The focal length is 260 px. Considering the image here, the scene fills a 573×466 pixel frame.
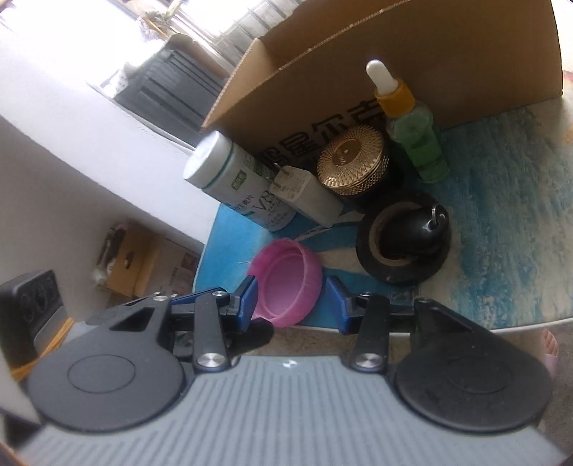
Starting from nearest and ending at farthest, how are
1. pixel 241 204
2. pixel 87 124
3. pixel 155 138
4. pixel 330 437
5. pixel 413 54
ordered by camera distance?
pixel 330 437 → pixel 413 54 → pixel 241 204 → pixel 87 124 → pixel 155 138

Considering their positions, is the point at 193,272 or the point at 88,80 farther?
the point at 193,272

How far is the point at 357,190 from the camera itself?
192 millimetres

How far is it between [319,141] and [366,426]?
0.768 feet

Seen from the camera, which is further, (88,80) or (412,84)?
(88,80)

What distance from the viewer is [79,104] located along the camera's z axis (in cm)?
69.0

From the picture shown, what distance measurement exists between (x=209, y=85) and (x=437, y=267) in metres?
1.38

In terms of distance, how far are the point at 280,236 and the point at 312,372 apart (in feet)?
0.74

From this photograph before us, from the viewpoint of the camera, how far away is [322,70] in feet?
0.56

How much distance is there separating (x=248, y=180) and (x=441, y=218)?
159 mm

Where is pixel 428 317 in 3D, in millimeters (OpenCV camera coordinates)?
(43, 31, 71)

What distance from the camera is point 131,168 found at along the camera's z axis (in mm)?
858

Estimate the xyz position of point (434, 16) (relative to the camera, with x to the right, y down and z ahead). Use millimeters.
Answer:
(89, -125, 110)

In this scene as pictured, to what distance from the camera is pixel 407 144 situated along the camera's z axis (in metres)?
0.16

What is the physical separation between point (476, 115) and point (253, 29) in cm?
190.4

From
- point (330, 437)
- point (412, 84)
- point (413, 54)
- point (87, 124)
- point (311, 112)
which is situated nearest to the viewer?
point (330, 437)

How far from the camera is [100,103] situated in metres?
0.76

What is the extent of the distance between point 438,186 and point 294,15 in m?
0.32

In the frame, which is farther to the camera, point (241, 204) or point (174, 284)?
point (174, 284)

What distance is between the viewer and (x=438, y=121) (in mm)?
190

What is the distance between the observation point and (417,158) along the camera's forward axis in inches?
6.64

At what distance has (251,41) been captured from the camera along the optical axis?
1.63 metres

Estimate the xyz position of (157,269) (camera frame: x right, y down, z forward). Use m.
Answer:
(-0.563, 0.210, 1.015)
